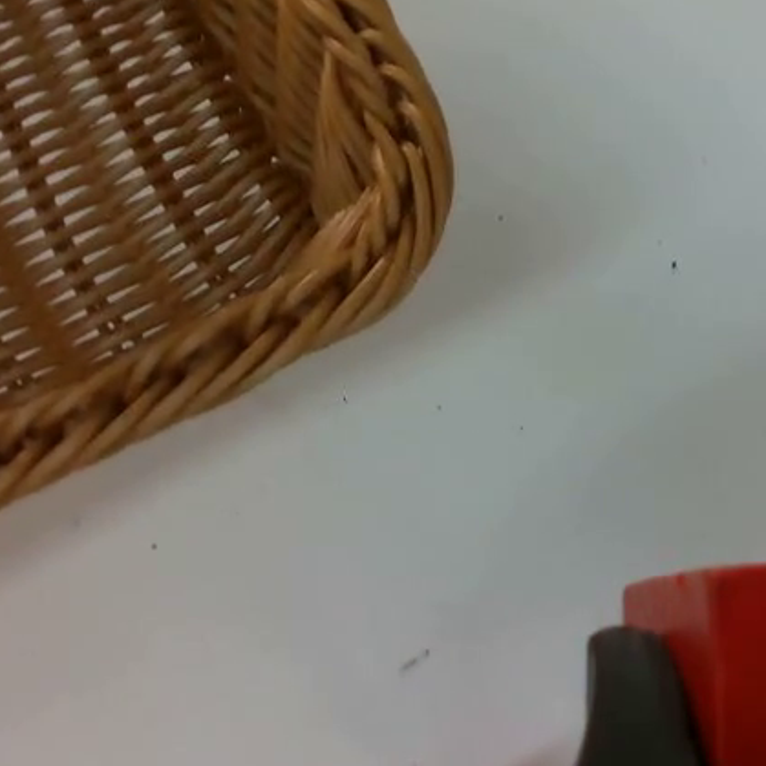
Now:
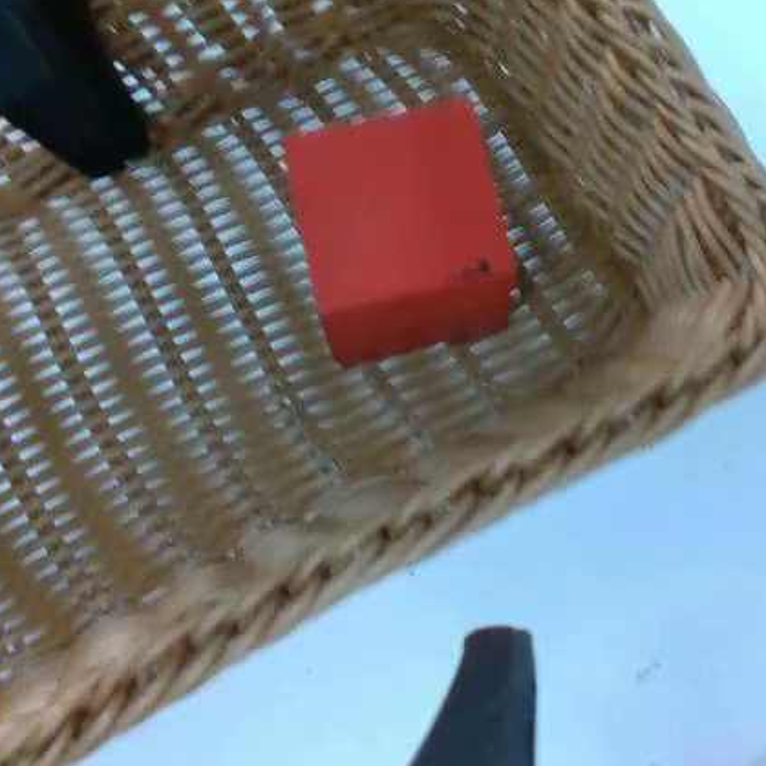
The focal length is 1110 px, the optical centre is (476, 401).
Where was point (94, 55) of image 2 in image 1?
out of view
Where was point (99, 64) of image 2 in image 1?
out of view
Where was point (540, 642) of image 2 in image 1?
[293, 620]
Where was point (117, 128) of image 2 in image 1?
out of view
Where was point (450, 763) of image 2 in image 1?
on the gripper
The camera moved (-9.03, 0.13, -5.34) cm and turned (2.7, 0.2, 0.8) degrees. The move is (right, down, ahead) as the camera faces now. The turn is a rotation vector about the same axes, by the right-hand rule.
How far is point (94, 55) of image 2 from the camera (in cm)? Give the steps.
In image 1: out of view, so can't triangulate
Depth by eye ≈ 30.5 cm
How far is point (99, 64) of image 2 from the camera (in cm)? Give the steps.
In image 1: out of view, so can't triangulate
Depth by eye ≈ 30.8 cm
